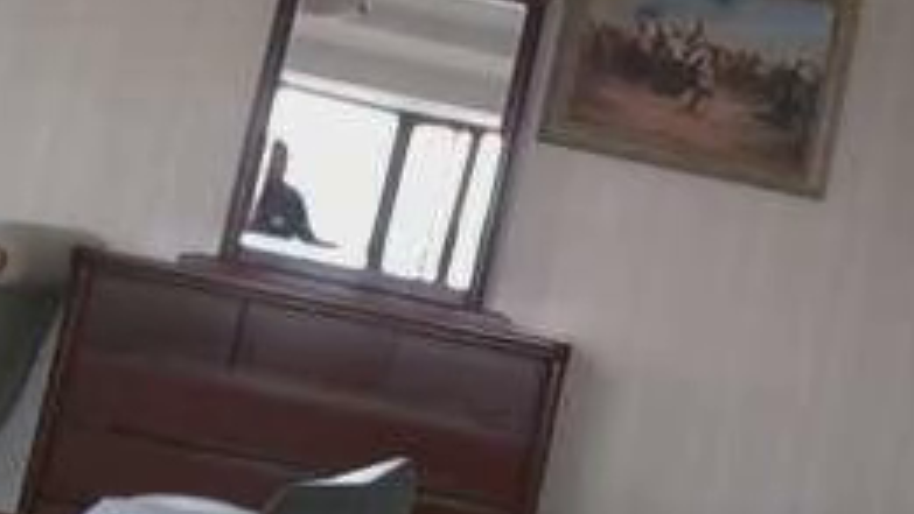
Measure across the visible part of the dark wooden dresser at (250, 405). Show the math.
Physical span ≈ 113.9 cm
Opposite edges: (52, 379), (548, 446)
Apparent span = √((548 - 52)² + (446 - 379)²) = 501 px
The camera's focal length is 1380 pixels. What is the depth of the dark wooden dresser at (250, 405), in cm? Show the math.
Distance from the camera = focal length × physical span / apparent span = 1380 × 113.9 / 501 = 313.7 cm
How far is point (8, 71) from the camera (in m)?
3.63
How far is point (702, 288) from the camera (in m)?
3.78
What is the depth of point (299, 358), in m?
3.18
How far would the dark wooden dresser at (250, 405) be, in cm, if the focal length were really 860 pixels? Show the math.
Distance from the camera = focal length × physical span / apparent span = 860 × 113.9 / 501 = 195.5 cm
